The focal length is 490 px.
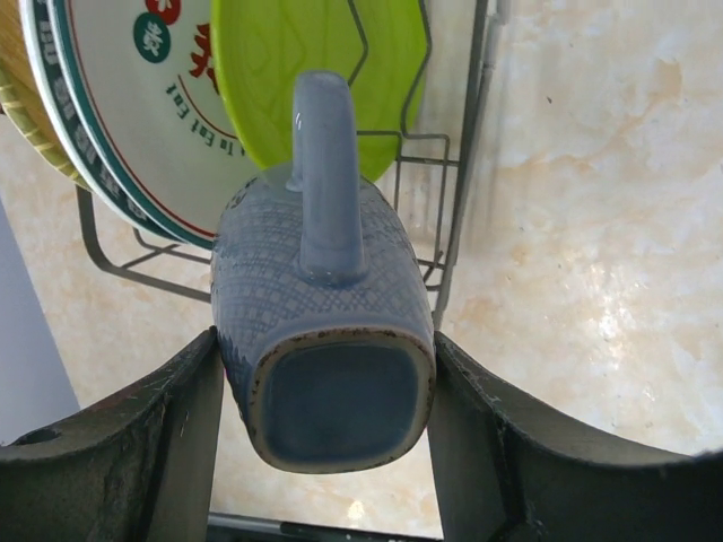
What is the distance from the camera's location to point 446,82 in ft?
0.971

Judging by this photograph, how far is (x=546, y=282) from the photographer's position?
0.974ft

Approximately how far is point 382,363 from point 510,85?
0.743ft

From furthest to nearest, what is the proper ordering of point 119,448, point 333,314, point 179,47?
point 179,47 > point 333,314 > point 119,448

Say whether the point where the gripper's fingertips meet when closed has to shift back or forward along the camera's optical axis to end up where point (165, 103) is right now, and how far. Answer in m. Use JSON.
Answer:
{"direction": "forward", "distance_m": 0.053}

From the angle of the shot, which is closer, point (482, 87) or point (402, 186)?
point (482, 87)

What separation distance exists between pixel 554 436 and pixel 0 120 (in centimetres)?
67.5

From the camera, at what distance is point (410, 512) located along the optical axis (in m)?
0.391

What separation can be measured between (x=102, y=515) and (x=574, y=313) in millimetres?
283

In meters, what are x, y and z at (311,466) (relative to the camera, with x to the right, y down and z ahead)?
(-0.012, 0.048, 0.117)

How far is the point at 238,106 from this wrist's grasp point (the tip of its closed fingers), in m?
0.113

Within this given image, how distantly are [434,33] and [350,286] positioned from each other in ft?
0.780

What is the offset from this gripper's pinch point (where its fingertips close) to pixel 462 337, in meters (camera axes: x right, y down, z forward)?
(0.078, 0.023, 0.183)

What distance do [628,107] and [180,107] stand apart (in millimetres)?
221

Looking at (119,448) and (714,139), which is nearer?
(119,448)

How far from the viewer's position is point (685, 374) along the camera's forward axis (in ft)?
0.897

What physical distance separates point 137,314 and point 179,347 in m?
0.064

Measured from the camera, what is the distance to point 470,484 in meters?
0.092

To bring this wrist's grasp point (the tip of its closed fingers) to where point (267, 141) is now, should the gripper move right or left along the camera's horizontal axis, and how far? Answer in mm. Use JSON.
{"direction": "left", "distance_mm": 32}

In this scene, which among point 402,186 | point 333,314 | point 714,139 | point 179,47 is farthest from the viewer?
point 402,186

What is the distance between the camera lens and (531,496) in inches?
2.53

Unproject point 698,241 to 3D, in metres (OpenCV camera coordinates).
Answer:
(0.172, -0.015, 0.256)

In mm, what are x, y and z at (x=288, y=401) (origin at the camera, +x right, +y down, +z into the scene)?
(-16, 29, 108)

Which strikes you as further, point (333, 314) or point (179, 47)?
point (179, 47)

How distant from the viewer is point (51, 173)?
0.517 m

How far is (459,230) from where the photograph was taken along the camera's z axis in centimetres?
31.3

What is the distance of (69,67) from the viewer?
5.91 inches
